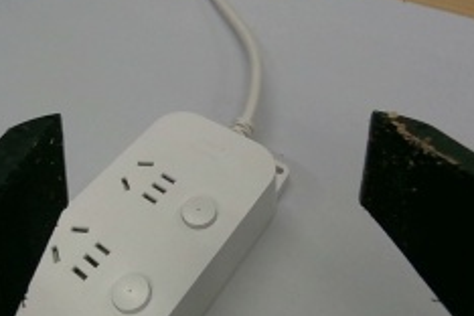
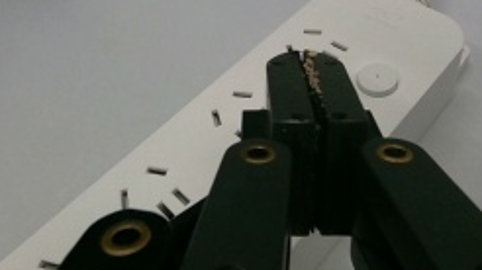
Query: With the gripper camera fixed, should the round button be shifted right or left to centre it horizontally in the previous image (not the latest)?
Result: right
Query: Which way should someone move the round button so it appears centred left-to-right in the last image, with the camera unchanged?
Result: left
